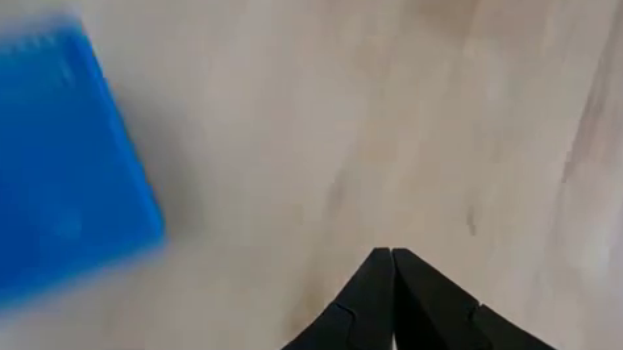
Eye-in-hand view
Depth of the surface at (239, 183) from the viewer? The camera is 25.5cm from the surface at (239, 183).
Would you say the surface at (577, 338) lies more than 10cm from where the camera is? Answer yes or no. yes
What distance is the surface at (615, 179) from the camera at? 27.6cm or so.
Report the depth value at the surface at (543, 109). Estimated at 27.7cm.
Has the surface at (179, 146) got more than 10cm of space between it and the camera? Answer yes or no. yes
the depth at the surface at (116, 278)? Depth: 24.2cm.
